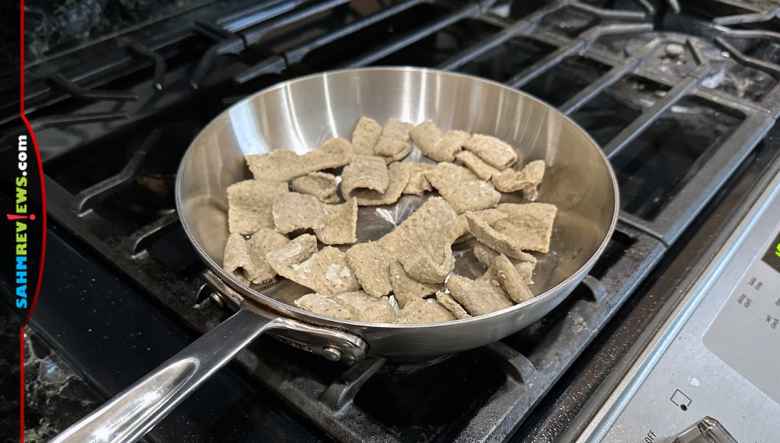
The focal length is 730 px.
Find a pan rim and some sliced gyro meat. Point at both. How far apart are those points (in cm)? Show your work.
Pan rim: at (390, 325), depth ≈ 38.4 cm
Sliced gyro meat: at (299, 163), depth ≈ 57.9 cm
Difference across the image ≈ 12.3 cm
Depth difference = 57.9 - 38.4 = 19.5 cm
Total distance = √(difference across the image² + depth difference²) = √(12.3² + 19.5²) = 23.1 cm
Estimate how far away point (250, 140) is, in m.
0.59
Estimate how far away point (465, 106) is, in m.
0.63
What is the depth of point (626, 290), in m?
0.47
